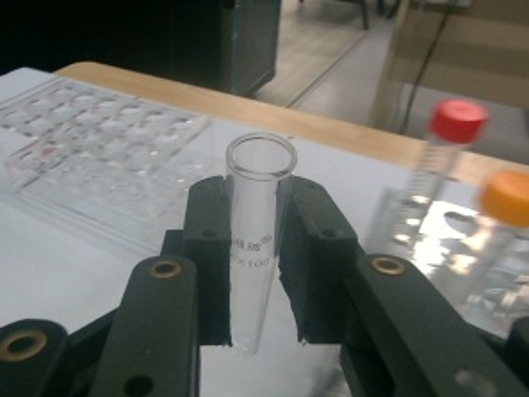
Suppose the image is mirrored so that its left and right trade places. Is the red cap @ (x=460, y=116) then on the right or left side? left
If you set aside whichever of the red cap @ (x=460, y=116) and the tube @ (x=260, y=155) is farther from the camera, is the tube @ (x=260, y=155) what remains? yes
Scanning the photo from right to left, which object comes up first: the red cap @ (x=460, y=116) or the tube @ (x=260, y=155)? the red cap
